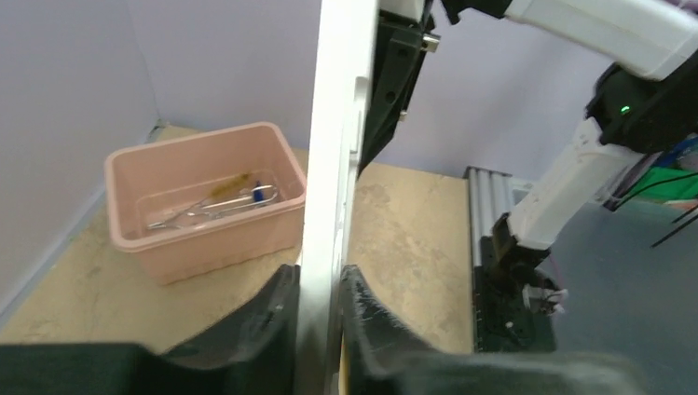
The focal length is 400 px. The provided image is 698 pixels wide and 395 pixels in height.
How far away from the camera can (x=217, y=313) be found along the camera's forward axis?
623 millimetres

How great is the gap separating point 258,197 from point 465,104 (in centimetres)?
44.5

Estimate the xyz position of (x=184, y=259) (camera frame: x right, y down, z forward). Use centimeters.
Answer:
(-25.1, 9.5, 60.5)

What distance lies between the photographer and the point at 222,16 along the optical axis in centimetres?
75.3

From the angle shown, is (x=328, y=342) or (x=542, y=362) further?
(x=328, y=342)

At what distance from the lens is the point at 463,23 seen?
0.69 m

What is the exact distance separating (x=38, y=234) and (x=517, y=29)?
873mm

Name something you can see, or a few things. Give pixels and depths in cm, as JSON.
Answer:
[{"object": "pink tub", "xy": [207, 203], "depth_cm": 75.3}]

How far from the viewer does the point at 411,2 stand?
10.79 inches

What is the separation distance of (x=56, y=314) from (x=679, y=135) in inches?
33.14

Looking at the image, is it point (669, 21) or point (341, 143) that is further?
point (669, 21)

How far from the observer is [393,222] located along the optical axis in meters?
0.79

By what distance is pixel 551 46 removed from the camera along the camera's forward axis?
694 mm

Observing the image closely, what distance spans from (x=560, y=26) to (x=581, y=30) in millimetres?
20

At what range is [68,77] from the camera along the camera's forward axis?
25.91 inches

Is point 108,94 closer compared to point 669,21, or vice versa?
point 669,21

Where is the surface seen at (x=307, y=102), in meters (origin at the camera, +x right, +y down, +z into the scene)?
(-0.088, -0.202, 0.854)

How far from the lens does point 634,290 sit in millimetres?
718
